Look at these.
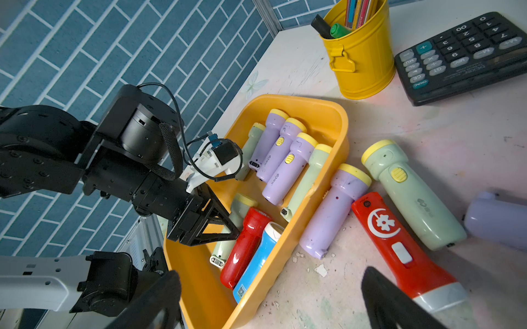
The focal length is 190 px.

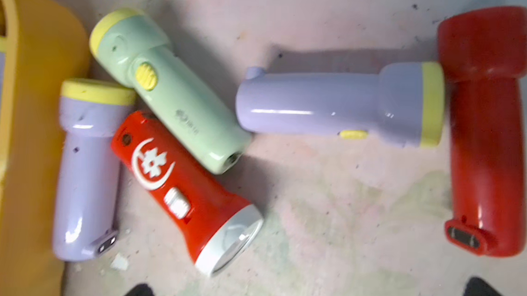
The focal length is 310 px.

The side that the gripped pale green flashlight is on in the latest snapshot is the left.
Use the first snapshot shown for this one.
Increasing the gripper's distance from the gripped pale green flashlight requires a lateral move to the left.
